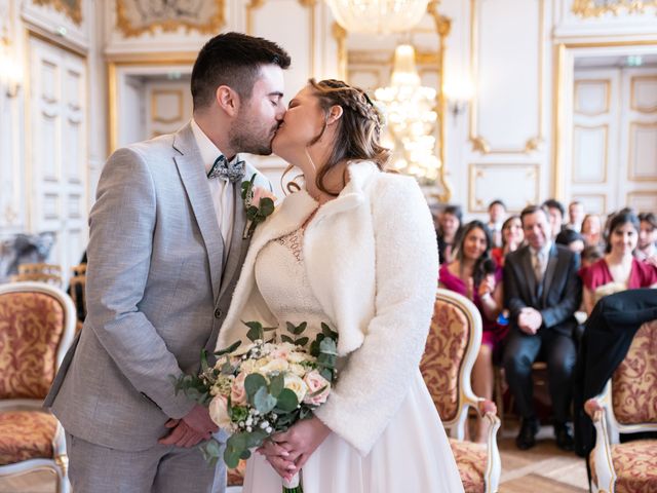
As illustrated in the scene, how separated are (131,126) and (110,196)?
7.96 meters

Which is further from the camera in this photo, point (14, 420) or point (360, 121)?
point (14, 420)

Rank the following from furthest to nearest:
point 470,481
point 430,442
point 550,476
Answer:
point 550,476, point 470,481, point 430,442

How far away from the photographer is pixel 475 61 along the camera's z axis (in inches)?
329

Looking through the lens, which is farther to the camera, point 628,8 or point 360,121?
point 628,8

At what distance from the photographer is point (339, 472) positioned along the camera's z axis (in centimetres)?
163

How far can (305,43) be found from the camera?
8477 millimetres

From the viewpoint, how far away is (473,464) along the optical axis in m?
2.42

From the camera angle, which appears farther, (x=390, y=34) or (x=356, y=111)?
(x=390, y=34)

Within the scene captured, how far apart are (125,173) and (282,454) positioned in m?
0.76

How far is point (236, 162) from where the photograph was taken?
1.89 m

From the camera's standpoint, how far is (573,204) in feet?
24.7

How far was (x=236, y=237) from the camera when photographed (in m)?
1.85

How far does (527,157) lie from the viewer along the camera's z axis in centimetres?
833

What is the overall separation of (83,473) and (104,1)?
26.8ft

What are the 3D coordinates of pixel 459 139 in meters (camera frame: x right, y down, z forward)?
(1.62, -1.33, 8.43)

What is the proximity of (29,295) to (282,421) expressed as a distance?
1966 mm

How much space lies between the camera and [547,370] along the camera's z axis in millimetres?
4301

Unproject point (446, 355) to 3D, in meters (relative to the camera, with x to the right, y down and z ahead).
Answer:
(0.48, 0.44, 2.77)

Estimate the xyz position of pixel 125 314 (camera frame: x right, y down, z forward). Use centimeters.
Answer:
(-48, 16, 160)

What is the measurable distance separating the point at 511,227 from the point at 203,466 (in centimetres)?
397

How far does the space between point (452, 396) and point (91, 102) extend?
7216 millimetres

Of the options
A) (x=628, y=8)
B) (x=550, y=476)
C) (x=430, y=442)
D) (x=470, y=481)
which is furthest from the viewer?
(x=628, y=8)
